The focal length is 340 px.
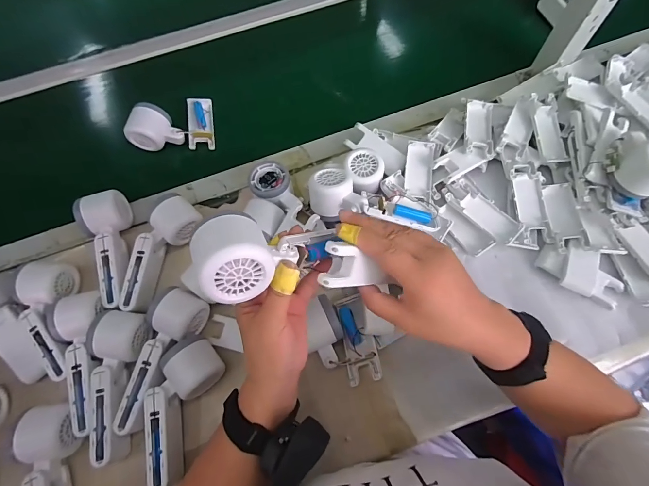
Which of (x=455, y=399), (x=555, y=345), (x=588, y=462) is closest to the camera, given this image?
(x=588, y=462)

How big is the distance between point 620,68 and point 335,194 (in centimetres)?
47.2

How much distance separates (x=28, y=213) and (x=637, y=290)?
1.295m

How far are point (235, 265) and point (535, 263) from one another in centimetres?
40.8

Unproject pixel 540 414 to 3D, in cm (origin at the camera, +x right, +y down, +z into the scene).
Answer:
(20.1, 16.1, 32.2)

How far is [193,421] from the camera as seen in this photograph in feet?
1.371

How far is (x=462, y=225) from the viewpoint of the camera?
0.486 meters

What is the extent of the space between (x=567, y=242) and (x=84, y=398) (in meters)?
0.622

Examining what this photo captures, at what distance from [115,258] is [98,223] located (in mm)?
58

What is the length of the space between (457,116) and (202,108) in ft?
1.347

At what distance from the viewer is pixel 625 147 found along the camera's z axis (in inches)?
17.10

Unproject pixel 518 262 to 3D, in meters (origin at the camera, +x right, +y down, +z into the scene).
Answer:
(0.261, 0.026, 0.465)

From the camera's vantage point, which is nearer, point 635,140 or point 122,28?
point 635,140

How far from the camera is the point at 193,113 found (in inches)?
22.51

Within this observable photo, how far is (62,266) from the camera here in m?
0.466

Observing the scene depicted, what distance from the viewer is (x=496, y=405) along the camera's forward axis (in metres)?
0.380

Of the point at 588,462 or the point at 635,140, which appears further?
the point at 635,140

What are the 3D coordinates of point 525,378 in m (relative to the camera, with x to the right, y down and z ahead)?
(0.168, 0.113, 0.288)

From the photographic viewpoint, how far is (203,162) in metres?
0.594

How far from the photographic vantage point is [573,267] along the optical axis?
440 mm

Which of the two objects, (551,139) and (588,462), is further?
(551,139)

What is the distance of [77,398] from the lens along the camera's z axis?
391mm

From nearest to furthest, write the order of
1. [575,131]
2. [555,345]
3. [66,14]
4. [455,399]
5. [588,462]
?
[588,462]
[555,345]
[455,399]
[575,131]
[66,14]
